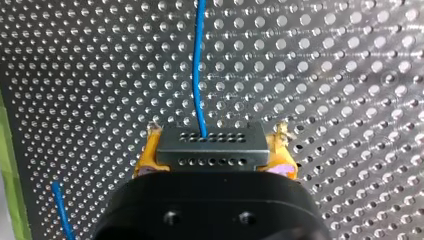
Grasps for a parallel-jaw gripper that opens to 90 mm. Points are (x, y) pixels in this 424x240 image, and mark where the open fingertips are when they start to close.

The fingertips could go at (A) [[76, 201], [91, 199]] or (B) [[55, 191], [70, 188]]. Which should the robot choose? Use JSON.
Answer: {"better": "B", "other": "misses"}

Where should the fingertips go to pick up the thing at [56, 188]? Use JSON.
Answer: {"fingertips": [[49, 188], [76, 190]]}

